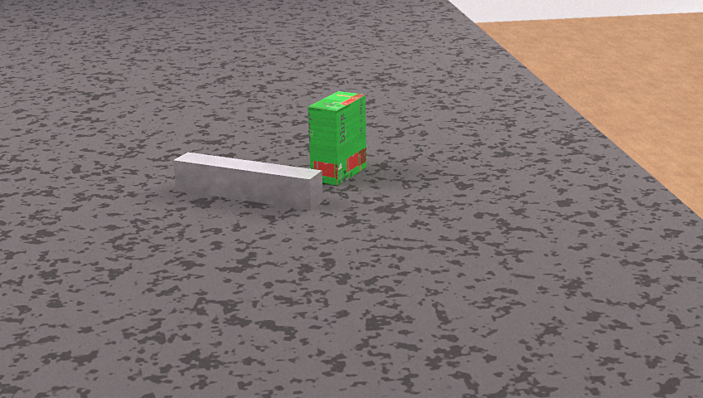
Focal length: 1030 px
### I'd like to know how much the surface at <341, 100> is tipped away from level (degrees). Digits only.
1

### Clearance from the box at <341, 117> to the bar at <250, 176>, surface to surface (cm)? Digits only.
3

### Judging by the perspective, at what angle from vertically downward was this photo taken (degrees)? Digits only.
69

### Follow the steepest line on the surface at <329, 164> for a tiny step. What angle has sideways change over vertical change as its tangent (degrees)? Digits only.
0

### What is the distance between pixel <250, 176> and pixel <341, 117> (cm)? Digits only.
7

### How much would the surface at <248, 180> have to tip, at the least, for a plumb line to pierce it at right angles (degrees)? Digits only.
90

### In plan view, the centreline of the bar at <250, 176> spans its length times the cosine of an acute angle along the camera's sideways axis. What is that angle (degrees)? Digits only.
25

